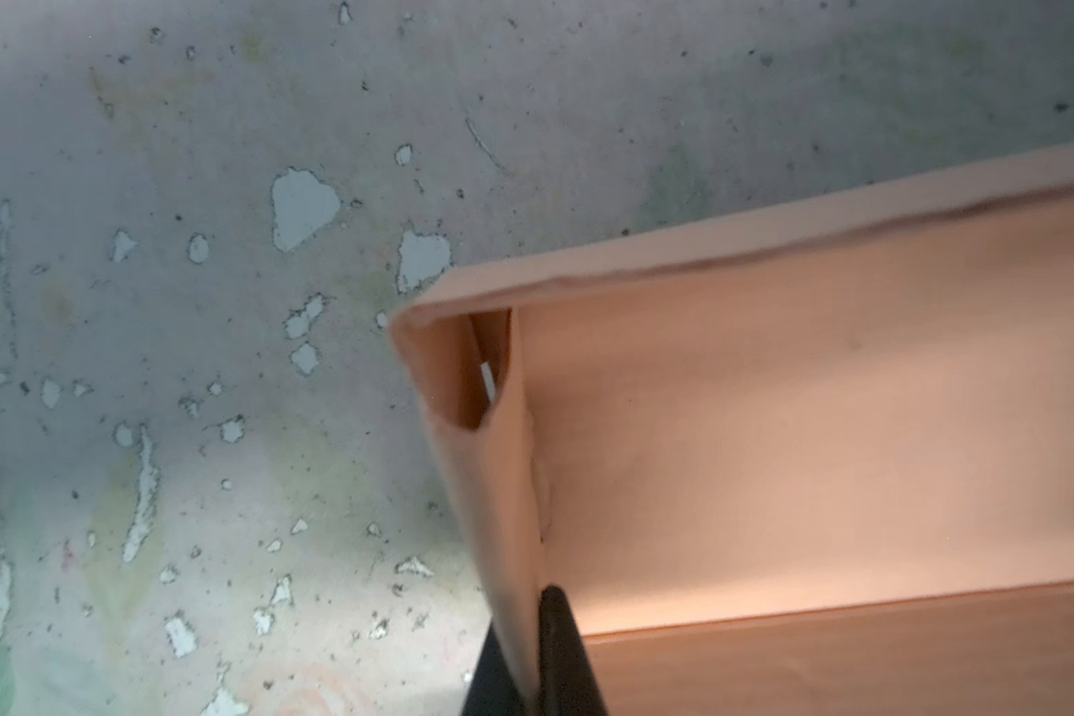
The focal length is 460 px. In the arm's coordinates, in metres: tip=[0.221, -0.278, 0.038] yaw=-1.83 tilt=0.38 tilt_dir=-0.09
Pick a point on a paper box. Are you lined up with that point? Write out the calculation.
Paper box: pixel (814, 425)
Going straight down, the gripper lands at: (532, 529)
Offset right in the image ≈ 0.067 m
Offset up in the image ≈ 0.030 m
Image right, in the arm's axes = (cos(yaw), sin(yaw)) = (cos(-1.83), sin(-1.83)) = (-0.256, -0.967)
Image up, in the arm's axes = (-sin(yaw), cos(yaw)) = (0.967, -0.256)
Move = offset right × image right + offset up × image up = 0.067 × (-0.256, -0.967) + 0.030 × (0.967, -0.256) = (0.012, -0.072) m
Target = tip + move = (0.221, -0.278) + (0.012, -0.072) = (0.233, -0.350) m
Length of the move = √(0.012² + (-0.072)²) = 0.073 m
Lined up (within 0.02 m)? 0.073 ≥ 0.02, so no
